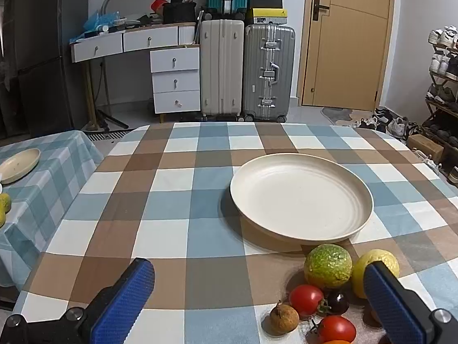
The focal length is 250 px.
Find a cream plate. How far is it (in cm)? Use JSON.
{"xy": [302, 197], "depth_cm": 36.0}
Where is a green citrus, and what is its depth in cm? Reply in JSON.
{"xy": [327, 266], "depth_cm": 21.2}
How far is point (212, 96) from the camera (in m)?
1.701
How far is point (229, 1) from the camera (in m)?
1.360
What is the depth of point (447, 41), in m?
1.114
